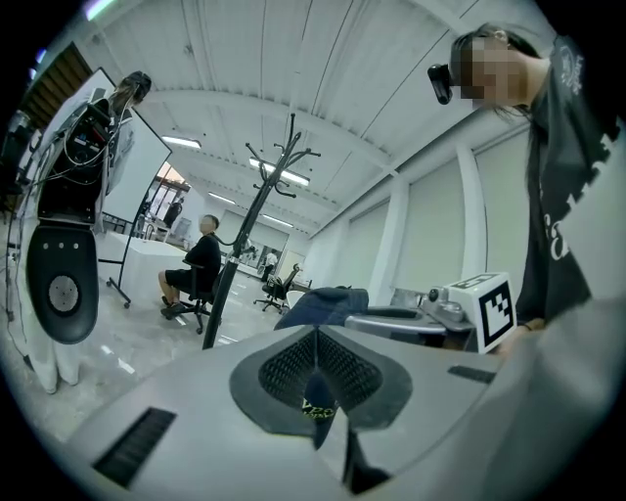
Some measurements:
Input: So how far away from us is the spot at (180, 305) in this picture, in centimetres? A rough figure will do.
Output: Its depth is about 133 cm.
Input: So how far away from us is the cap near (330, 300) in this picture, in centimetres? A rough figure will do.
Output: Its depth is about 18 cm.
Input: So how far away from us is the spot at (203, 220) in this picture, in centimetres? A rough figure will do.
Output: Its depth is about 151 cm.
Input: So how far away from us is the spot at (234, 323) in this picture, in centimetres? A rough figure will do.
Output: Its depth is about 189 cm.
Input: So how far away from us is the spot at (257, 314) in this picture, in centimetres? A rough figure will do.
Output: Its depth is about 259 cm.
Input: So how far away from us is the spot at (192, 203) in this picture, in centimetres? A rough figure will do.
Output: Its depth is about 465 cm.
